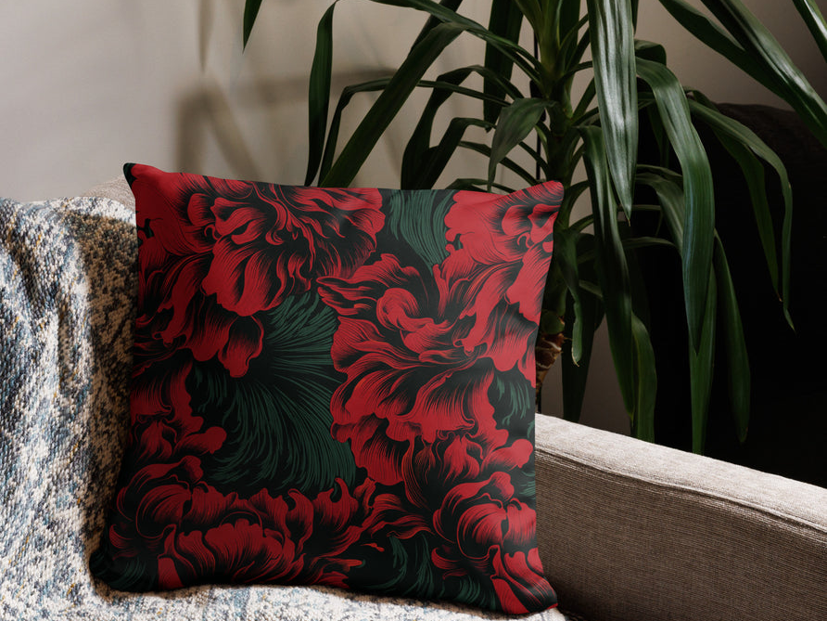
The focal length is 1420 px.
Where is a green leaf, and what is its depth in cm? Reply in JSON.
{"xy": [611, 265], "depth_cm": 167.0}
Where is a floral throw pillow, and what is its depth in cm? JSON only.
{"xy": [331, 389], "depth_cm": 153.8}
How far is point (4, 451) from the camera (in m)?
1.509
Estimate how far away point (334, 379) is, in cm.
153.9
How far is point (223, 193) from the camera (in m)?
1.592
